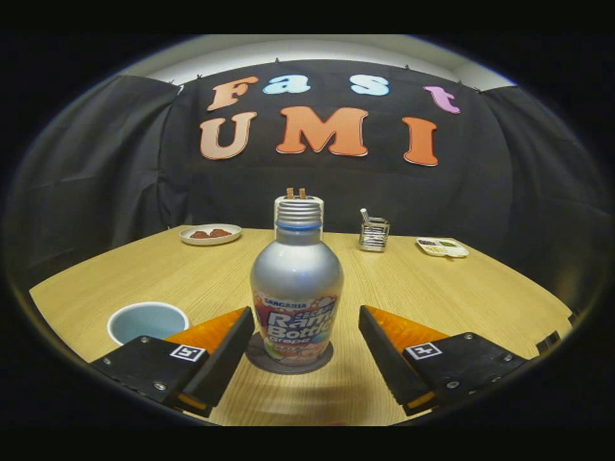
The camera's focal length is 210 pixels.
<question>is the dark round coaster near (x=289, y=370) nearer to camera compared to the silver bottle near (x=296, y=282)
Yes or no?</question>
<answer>no</answer>
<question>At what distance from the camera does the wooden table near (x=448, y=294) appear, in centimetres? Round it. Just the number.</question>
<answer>32</answer>
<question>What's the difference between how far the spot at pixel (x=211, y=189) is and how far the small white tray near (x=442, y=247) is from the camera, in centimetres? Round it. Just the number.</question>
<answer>30</answer>
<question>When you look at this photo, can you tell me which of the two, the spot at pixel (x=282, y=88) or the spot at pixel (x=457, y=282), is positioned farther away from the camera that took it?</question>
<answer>spot at pixel (x=282, y=88)</answer>
